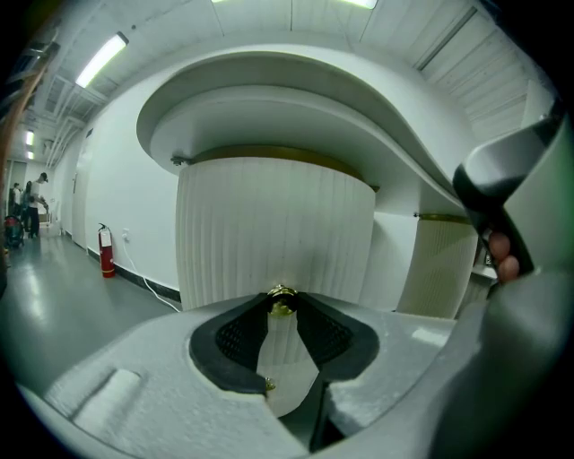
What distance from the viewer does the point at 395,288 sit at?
76.5cm

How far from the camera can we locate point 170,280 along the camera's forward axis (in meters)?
0.749

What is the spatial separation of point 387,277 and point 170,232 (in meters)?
1.463

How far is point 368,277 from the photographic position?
2.467 feet

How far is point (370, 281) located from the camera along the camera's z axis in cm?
75.7

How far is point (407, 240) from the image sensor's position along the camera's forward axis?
0.733m

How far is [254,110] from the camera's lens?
0.092m

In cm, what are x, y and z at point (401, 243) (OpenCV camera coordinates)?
(76.6, 10.1, 73.5)

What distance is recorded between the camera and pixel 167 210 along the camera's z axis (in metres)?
0.708

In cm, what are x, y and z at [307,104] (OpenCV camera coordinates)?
(1.7, -9.6, 8.3)

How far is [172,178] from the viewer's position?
691 mm

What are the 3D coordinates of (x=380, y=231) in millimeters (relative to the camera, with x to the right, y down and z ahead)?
(578, 22, 727)

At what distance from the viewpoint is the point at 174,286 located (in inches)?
29.63
